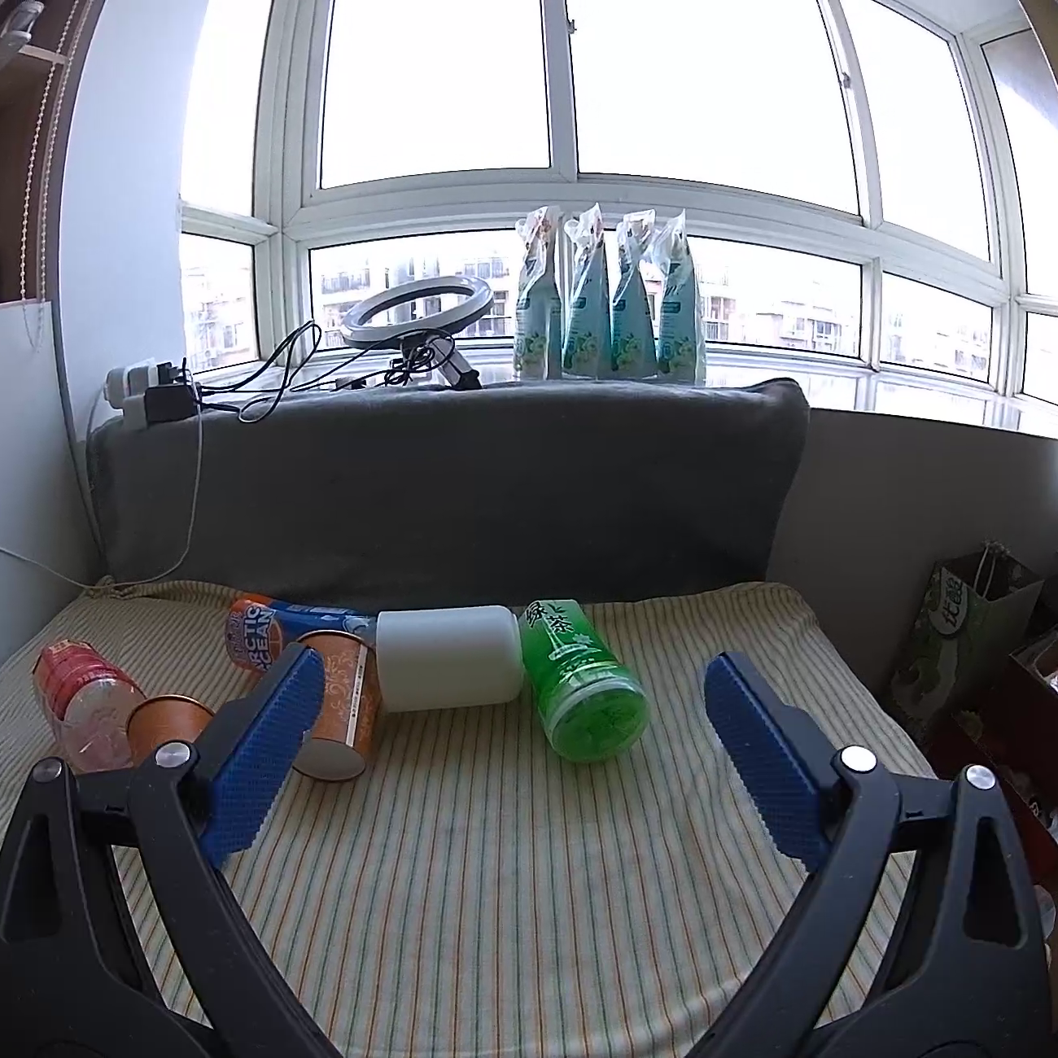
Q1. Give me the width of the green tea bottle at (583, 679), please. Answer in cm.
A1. ~5.9 cm.

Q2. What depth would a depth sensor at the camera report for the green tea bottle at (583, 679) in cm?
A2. ~28.0 cm.

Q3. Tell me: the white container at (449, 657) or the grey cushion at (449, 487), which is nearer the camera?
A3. The white container.

